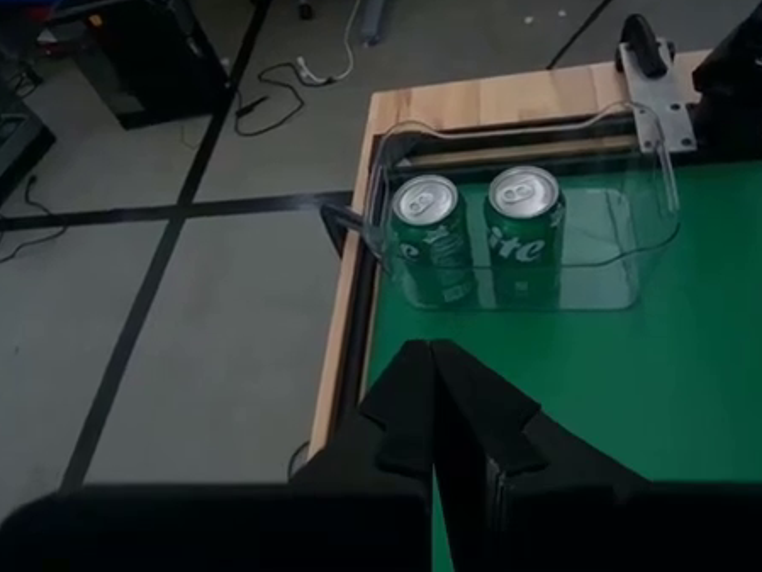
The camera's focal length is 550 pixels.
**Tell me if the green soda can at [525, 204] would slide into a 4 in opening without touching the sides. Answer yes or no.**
Yes

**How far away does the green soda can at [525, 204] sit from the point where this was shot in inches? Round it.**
17 in

